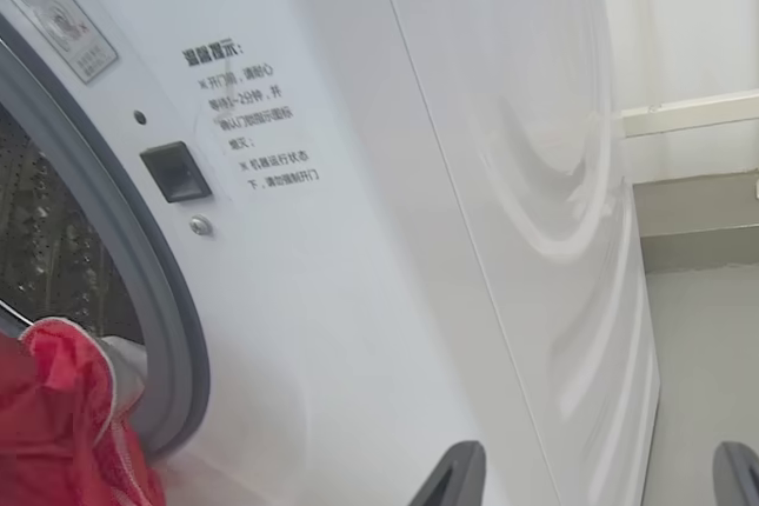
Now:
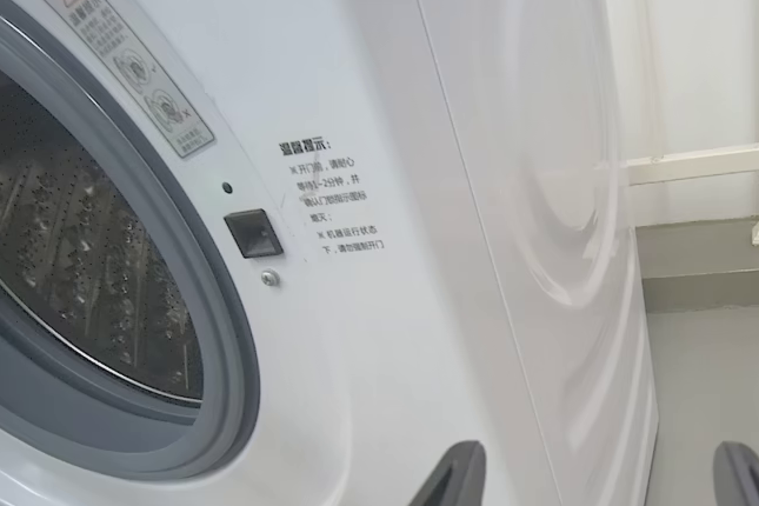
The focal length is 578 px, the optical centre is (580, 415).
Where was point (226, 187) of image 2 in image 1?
[138, 117]
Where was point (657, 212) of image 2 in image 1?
[656, 166]
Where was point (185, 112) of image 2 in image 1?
[81, 25]
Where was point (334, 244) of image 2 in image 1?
[261, 176]
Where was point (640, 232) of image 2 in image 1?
[638, 188]
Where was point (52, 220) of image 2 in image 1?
[3, 185]
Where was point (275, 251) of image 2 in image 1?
[202, 192]
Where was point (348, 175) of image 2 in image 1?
[267, 87]
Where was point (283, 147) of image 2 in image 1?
[187, 56]
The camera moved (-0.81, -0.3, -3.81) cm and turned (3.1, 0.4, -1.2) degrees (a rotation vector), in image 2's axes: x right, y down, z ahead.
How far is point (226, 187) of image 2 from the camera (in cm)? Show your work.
Match in image 1: (138, 117)
Lens distortion: too large to triangulate
Depth: about 25.9 cm
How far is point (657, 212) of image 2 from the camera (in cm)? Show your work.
Match in image 1: (656, 166)
Lens distortion: small
Corrected for the turn = (656, 166) rotated by (-3.1, -0.4, 1.2) degrees = (655, 204)
Shift in y = 204 - 212 = -8 px, too small to triangulate
Depth: about 124.9 cm
